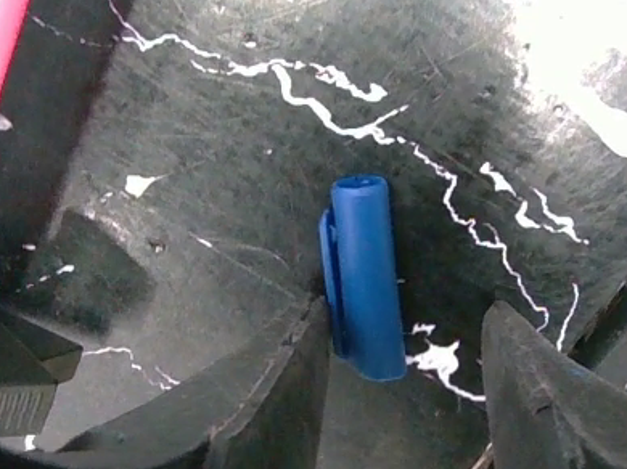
Can I get the width of the blue cap? -> Best guess: 1.5 centimeters.
how long the blue cap is? -> I'd say 4.3 centimeters.
